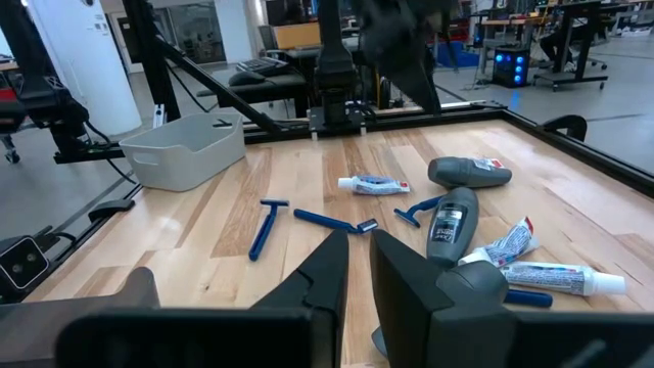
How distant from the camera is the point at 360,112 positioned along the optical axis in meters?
0.771

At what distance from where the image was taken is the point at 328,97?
0.714m

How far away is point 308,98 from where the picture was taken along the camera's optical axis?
45.21 inches

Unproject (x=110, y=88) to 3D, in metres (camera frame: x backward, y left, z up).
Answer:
(-4.125, 2.726, 1.223)

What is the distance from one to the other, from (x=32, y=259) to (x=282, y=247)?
0.274 meters

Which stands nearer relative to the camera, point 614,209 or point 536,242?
point 536,242

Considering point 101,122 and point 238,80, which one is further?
point 101,122

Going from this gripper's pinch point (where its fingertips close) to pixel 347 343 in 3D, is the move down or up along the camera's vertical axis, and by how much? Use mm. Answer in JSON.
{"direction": "down", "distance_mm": 108}

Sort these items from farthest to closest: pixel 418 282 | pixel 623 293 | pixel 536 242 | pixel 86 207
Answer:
pixel 86 207, pixel 536 242, pixel 623 293, pixel 418 282

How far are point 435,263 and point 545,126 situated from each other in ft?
1.451

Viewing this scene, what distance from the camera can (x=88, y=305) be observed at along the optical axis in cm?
24.8

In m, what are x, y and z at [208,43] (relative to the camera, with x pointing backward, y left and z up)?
(-4.627, 1.669, 1.998)

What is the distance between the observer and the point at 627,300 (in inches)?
10.83

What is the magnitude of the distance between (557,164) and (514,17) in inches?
197.41

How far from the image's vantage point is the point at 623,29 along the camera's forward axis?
16.626ft

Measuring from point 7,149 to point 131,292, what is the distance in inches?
192.75

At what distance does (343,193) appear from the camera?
49.5cm

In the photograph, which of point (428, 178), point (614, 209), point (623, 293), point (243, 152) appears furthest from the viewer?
point (243, 152)

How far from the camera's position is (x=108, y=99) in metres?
4.137

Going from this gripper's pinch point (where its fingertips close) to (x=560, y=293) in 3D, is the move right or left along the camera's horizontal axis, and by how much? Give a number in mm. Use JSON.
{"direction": "right", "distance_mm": 193}

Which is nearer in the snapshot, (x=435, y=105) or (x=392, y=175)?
(x=435, y=105)

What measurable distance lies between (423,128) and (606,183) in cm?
35.4

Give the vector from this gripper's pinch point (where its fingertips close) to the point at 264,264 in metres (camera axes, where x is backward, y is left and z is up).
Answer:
(-0.255, 0.081, -0.068)

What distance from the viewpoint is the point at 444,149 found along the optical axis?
609 mm

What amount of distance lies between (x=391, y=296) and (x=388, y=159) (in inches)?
20.61

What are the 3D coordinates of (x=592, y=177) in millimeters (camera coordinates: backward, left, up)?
(-465, -375, 12)

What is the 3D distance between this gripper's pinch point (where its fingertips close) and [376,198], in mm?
364
